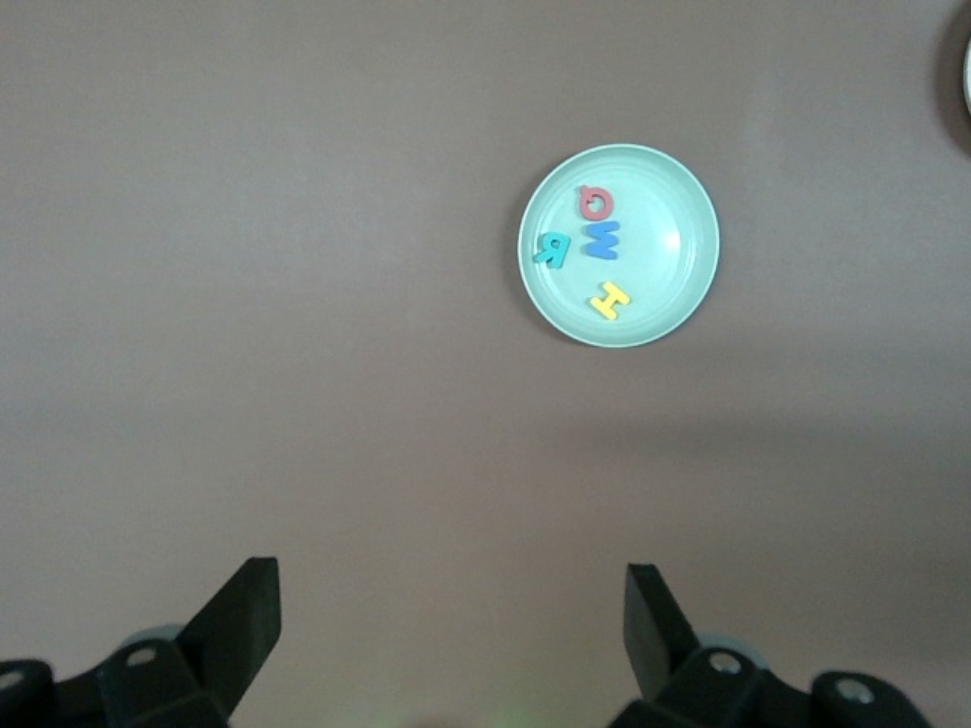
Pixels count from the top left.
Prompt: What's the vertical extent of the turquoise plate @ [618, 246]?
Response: It's 2.1 cm tall.

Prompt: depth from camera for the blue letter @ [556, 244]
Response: I'd estimate 60.0 cm.

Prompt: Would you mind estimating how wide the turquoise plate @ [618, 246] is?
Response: 19.8 cm

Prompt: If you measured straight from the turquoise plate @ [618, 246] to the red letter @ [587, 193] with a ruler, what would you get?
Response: Straight line: 6.2 cm.

